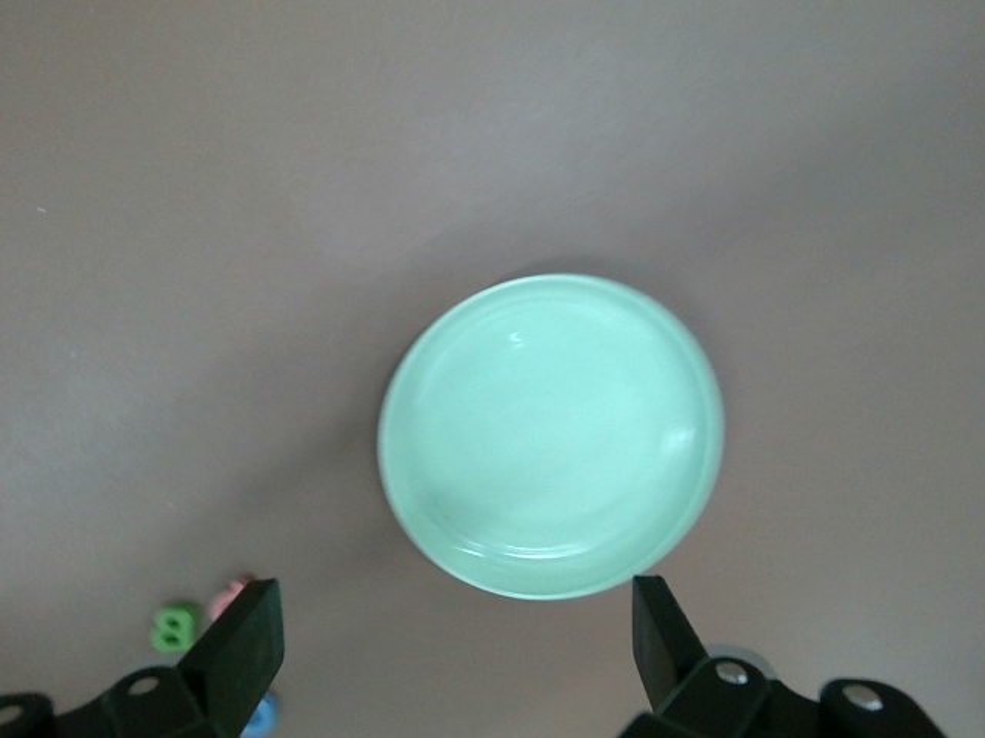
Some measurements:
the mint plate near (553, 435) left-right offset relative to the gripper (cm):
right: 5
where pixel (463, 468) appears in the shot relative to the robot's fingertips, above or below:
above
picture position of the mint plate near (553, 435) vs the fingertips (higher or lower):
higher
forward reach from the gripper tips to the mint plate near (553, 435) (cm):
20
